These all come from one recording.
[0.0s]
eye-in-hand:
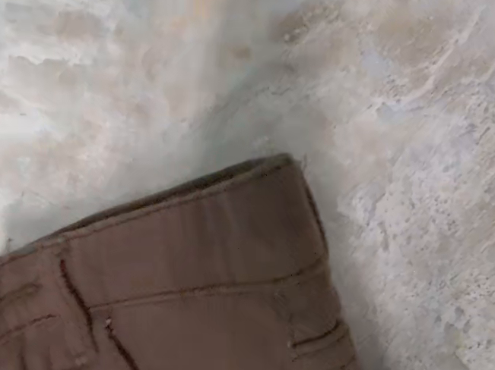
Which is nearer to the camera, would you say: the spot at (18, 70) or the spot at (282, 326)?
spot at (282, 326)
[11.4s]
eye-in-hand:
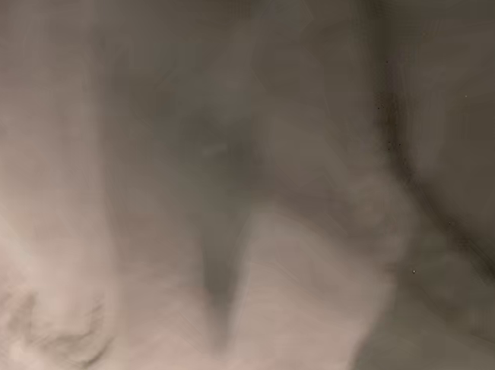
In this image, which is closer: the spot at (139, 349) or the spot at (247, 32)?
spot at (247, 32)
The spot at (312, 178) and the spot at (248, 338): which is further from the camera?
spot at (248, 338)
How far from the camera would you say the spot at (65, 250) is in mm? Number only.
131
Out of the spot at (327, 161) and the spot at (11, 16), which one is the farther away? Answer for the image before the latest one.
spot at (11, 16)
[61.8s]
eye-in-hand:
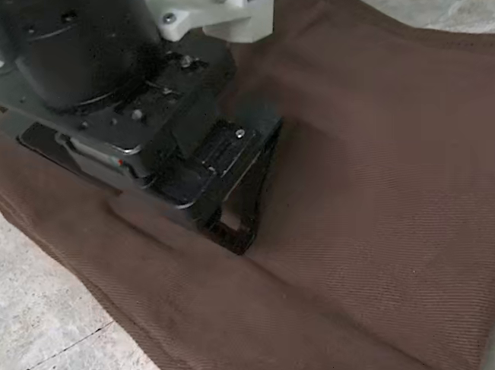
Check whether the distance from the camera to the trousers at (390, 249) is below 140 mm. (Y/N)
N
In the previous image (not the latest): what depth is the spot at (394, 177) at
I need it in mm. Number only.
77
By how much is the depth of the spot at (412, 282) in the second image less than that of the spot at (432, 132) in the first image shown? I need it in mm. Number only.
96
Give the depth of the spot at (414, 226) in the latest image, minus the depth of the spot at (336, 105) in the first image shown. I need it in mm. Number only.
64
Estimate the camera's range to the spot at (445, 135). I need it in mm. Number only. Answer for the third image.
294
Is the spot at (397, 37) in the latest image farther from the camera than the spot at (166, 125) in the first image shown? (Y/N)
Y
